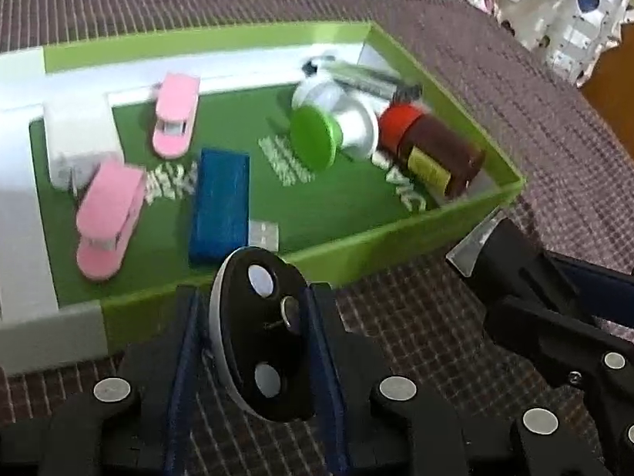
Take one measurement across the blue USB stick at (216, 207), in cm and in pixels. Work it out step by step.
Physical size ~ 2.3 cm
Endpoints: (192, 207), (249, 208)
Size in pixels = sqrt((249 - 192)**2 + (208 - 207)**2) = 57 px
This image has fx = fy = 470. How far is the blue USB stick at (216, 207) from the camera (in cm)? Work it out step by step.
Depth = focal length * physical size / size in pixels = 470 * 2.3 / 57 = 19.0 cm
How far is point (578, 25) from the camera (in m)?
0.722
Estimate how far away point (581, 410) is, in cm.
16.2
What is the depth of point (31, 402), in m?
0.135
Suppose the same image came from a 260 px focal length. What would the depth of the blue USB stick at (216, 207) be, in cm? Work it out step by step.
Depth = focal length * physical size / size in pixels = 260 * 2.3 / 57 = 10.5 cm
